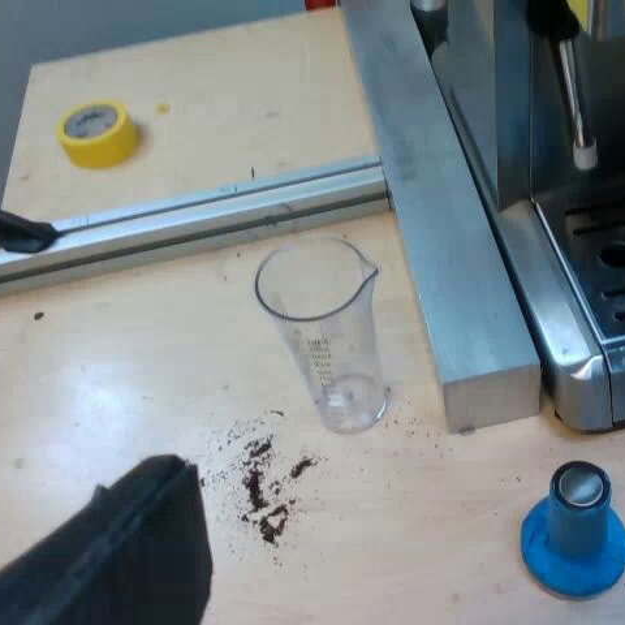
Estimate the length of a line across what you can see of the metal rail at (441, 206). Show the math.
True size ~ 5.0 cm
Opposite edges: (397, 218), (479, 197)
Apparent size = sqrt((479 - 397)**2 + (218 - 197)**2) = 85 px
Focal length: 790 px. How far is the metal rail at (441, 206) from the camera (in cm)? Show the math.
Depth = focal length * true size / apparent size = 790 * 5.0 / 85 = 46.5 cm
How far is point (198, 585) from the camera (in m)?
0.117
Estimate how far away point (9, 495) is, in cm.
43.1
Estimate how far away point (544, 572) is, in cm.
36.3
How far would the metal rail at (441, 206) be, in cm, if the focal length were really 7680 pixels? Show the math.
Depth = focal length * true size / apparent size = 7680 * 5.0 / 85 = 451.8 cm
